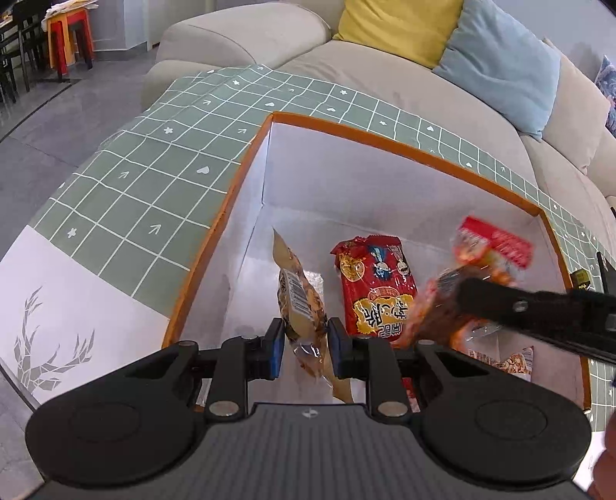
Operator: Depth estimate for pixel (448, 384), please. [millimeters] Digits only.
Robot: 65
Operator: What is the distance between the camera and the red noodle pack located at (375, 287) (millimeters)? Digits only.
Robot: 240
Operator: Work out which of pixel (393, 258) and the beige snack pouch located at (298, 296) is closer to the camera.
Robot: beige snack pouch located at (298, 296)
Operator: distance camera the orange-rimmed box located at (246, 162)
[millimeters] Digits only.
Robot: 176
